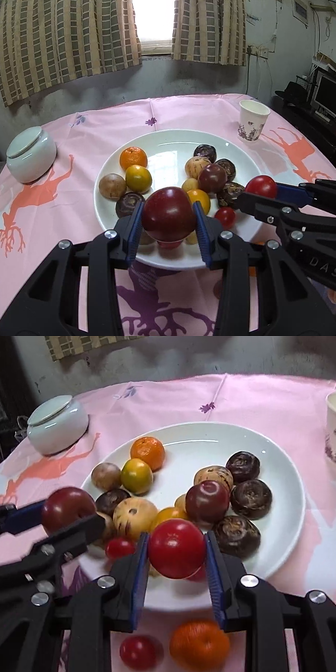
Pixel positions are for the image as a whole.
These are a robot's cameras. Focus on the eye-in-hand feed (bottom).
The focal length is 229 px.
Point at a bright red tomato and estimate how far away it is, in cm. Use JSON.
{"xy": [177, 548], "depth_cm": 10.3}
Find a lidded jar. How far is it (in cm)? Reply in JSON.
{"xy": [57, 424], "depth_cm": 37.8}
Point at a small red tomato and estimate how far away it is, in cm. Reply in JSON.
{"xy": [140, 651], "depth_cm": 13.6}
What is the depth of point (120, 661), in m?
0.147
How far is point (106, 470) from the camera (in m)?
0.265
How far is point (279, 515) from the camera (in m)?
0.210
